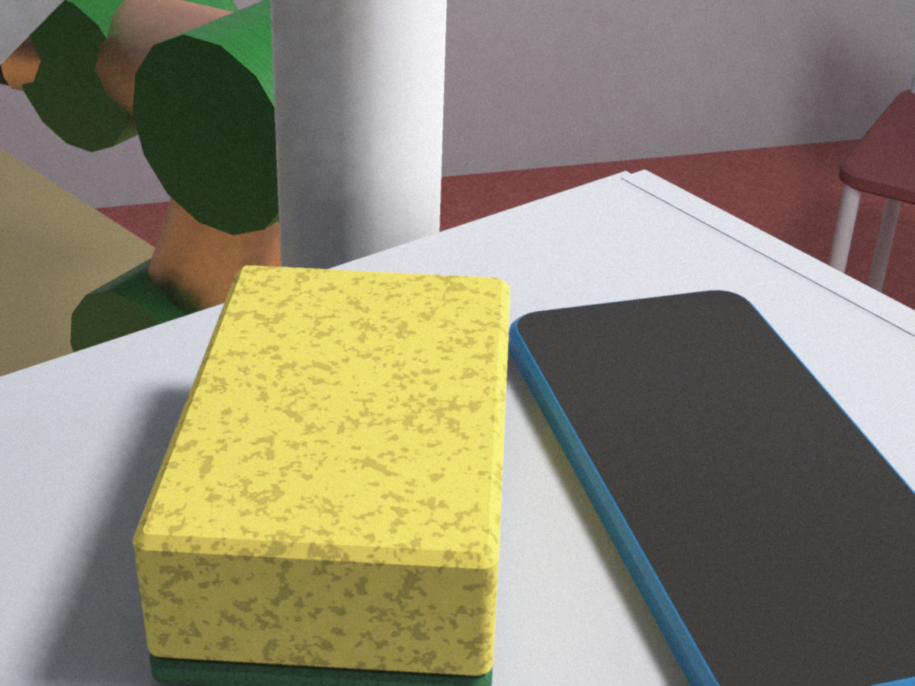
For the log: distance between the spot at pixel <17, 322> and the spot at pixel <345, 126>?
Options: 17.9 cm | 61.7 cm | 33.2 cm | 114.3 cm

61.7 cm

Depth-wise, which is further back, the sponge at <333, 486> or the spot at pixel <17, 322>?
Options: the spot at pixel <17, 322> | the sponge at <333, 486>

the spot at pixel <17, 322>

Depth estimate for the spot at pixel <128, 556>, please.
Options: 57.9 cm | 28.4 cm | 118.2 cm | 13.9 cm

28.4 cm

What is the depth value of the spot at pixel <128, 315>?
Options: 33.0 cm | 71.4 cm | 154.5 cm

71.4 cm

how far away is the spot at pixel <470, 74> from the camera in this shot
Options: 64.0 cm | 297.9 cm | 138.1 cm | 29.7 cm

297.9 cm

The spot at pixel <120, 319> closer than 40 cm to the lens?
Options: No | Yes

No

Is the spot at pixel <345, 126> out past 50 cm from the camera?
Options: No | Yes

No

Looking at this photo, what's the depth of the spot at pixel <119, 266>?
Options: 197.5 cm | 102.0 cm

102.0 cm

